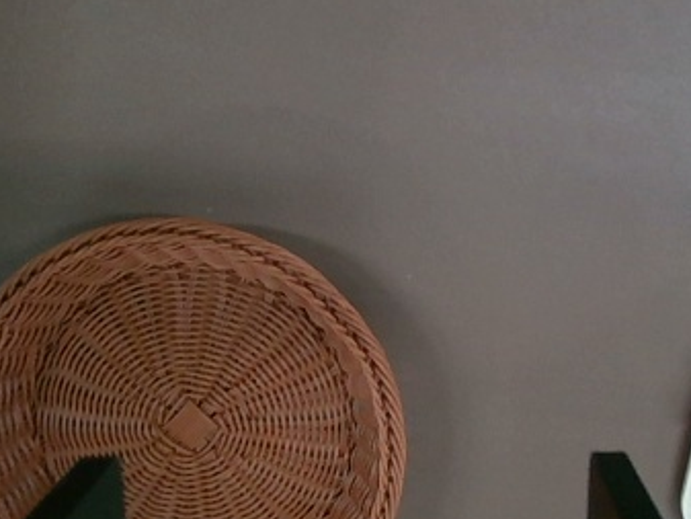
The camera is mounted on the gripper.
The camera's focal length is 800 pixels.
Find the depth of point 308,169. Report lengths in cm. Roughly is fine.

About 54 centimetres.

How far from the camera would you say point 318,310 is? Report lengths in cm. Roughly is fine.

Approximately 50 centimetres.

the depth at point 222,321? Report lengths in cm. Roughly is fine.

55 centimetres from the camera.

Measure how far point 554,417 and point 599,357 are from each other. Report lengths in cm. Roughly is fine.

Around 5 centimetres, point to point.

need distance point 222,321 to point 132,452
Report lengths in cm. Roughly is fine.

It's about 11 centimetres.

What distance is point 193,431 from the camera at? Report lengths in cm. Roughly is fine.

Roughly 57 centimetres from the viewpoint.

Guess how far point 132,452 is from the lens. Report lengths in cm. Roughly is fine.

Maybe 58 centimetres.

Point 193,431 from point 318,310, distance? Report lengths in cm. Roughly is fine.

It's about 14 centimetres.

